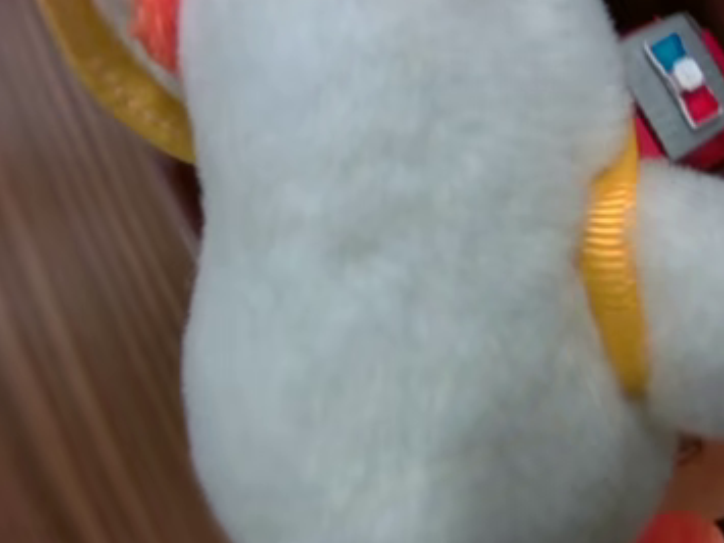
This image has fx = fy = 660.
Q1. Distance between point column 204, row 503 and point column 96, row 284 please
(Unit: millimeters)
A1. The distance is about 107 millimetres.

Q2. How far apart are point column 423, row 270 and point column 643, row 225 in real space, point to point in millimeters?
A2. It comes to 22 millimetres.

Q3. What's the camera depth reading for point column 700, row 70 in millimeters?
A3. Maybe 191 millimetres.

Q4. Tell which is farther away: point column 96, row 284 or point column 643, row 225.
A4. That would be point column 96, row 284.

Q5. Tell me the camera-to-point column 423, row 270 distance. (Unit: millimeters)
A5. Maybe 62 millimetres.

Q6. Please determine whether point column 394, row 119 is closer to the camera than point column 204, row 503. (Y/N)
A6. Y

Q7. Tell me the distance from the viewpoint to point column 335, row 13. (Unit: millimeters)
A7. I'd say 64 millimetres.

